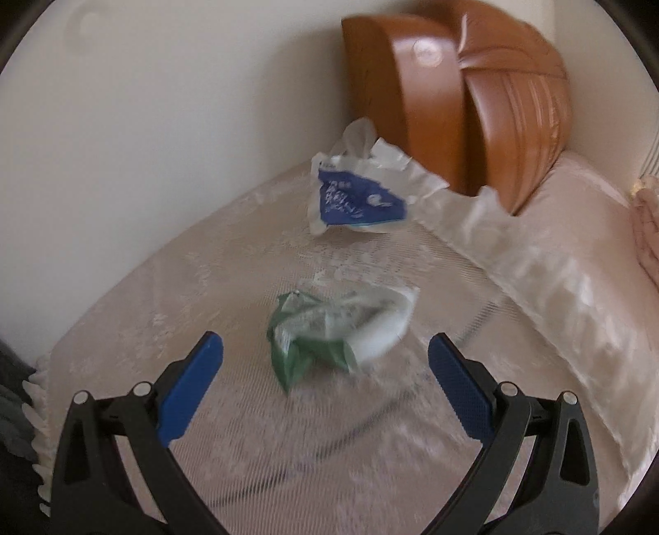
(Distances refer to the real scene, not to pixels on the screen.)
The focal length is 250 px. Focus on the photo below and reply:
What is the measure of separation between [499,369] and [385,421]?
3.43 inches

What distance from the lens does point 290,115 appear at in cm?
27.1

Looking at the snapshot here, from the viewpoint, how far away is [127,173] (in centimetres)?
20.3

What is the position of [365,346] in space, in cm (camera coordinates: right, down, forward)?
(2.1, 4.1, 12.6)

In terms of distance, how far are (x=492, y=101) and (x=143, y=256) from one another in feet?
1.818

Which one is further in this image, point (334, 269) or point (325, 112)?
point (325, 112)

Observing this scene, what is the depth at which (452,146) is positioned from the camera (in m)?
0.287

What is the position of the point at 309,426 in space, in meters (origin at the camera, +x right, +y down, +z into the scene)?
(-0.009, 0.101, 0.139)

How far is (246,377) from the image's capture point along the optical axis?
16.5cm

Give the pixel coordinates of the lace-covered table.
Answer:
(206,264)

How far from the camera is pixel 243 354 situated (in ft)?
0.580

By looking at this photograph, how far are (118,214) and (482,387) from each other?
349 millimetres

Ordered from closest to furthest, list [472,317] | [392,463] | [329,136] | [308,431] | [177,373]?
[177,373], [392,463], [308,431], [472,317], [329,136]

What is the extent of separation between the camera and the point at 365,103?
25.8 centimetres

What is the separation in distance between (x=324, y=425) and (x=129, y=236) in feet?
0.974

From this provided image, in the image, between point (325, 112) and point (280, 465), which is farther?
point (325, 112)

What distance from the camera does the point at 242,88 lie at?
0.720ft

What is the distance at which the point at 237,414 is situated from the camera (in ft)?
0.489
